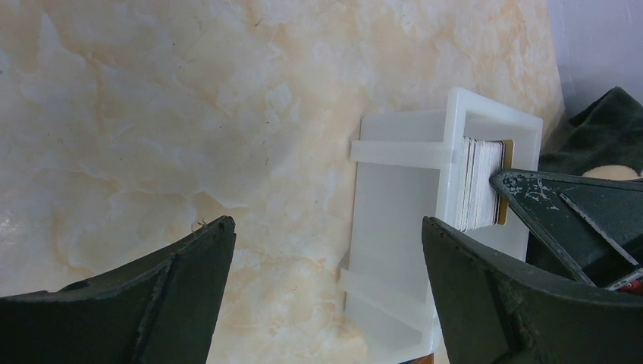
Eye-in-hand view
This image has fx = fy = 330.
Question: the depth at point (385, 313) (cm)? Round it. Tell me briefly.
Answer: Roughly 20 centimeters.

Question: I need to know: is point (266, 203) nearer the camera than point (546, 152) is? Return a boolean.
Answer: True

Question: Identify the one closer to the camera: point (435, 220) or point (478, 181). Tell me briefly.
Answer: Looks like point (435, 220).

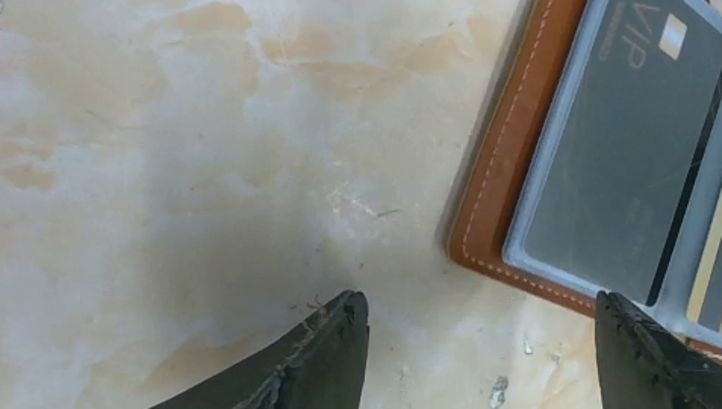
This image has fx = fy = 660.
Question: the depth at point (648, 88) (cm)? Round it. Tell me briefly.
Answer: Roughly 18 centimeters.

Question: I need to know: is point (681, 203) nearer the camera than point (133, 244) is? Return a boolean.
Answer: False

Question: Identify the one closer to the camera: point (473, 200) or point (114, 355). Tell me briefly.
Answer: Looks like point (114, 355).

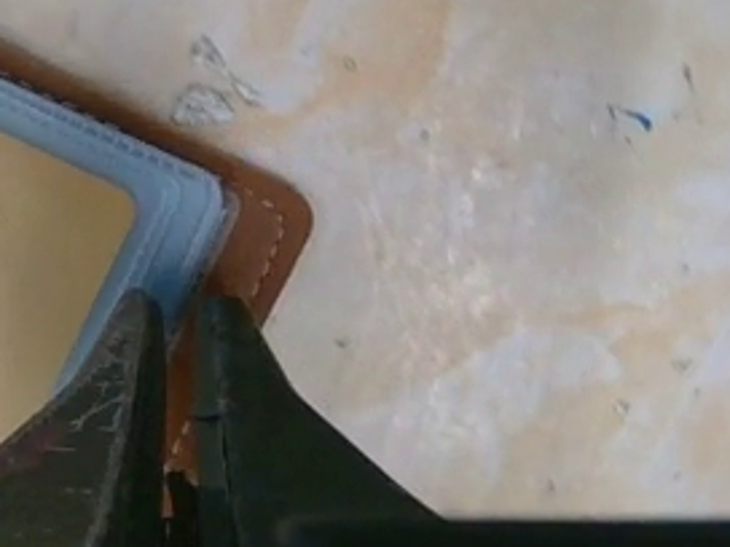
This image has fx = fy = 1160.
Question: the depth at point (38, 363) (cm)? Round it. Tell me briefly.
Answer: Roughly 15 centimeters.

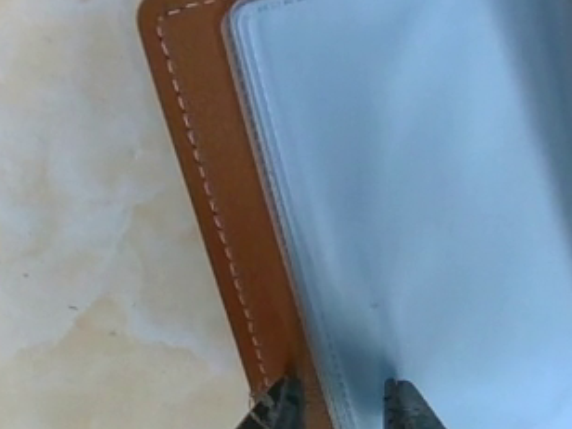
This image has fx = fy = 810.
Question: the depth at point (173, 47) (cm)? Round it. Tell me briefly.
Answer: Roughly 14 centimeters.

